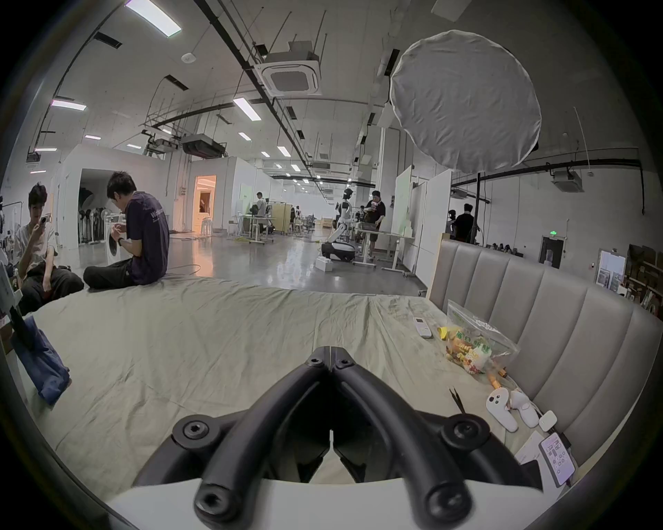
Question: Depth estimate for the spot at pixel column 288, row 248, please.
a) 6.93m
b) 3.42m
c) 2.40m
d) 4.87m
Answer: d

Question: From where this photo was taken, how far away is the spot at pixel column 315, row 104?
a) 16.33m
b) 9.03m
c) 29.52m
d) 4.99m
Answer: d

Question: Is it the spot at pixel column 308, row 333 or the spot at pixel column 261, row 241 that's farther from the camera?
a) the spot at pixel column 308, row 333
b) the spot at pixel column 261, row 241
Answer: b

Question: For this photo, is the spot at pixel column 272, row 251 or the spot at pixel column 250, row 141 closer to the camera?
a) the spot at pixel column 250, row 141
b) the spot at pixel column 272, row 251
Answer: b

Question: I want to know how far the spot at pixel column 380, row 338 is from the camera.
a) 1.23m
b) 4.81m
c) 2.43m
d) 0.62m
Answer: d

